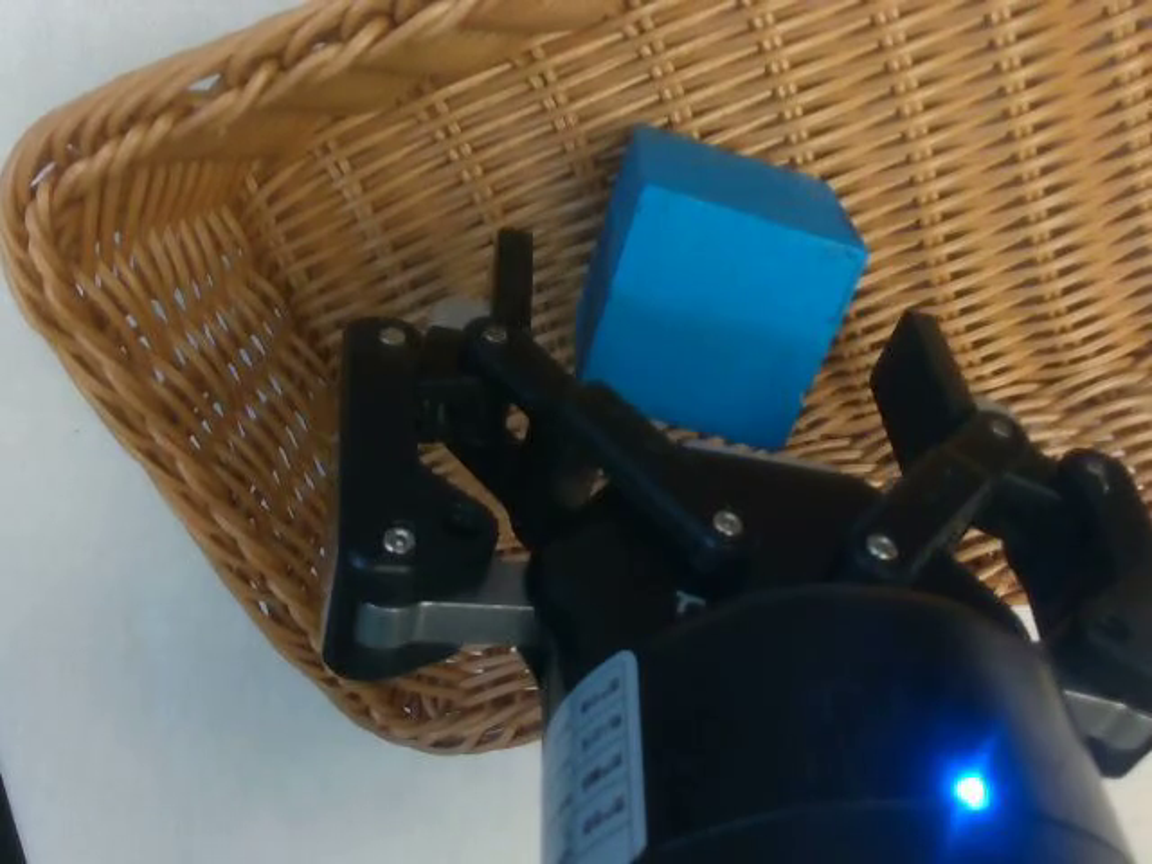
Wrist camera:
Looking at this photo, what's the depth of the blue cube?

22.5 centimetres.

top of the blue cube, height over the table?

6.9 centimetres.

